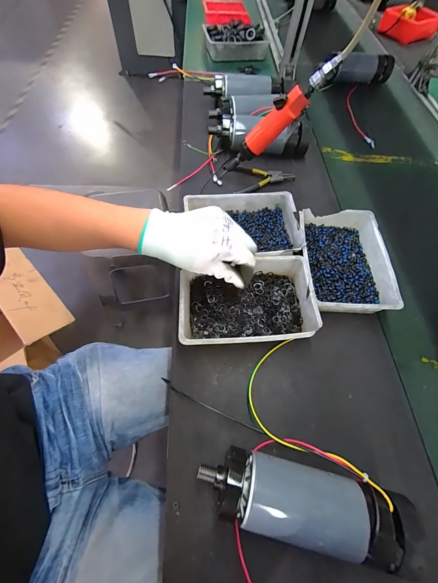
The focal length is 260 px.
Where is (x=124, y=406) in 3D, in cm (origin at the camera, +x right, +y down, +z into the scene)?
(-17.5, 21.4, 48.0)

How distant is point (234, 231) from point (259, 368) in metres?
0.206

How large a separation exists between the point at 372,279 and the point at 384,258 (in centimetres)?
3.9

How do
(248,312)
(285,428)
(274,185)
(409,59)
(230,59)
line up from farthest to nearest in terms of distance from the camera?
1. (409,59)
2. (230,59)
3. (274,185)
4. (248,312)
5. (285,428)

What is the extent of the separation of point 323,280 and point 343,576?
1.244 feet

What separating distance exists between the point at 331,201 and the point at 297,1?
58.3cm

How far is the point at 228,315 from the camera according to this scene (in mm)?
414

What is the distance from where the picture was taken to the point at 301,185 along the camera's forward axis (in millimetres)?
594

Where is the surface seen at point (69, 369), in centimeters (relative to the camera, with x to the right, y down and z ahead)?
(-29.1, 15.2, 50.5)

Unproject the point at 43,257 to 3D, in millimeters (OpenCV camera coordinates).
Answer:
(-818, -159, 1214)

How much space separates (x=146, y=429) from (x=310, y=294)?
408mm

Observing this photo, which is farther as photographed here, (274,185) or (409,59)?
(409,59)

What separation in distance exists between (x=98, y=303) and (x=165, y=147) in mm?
1186

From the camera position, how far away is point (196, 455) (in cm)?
33.2

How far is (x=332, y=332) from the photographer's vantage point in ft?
1.396

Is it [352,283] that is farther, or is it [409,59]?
[409,59]

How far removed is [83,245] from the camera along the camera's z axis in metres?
0.360

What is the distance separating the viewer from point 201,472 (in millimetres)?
293

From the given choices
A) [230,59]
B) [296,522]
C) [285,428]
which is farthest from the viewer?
[230,59]

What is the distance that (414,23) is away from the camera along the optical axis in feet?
3.418

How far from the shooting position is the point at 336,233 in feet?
1.680

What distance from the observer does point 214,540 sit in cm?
29.5

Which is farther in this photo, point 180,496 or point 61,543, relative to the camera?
point 61,543
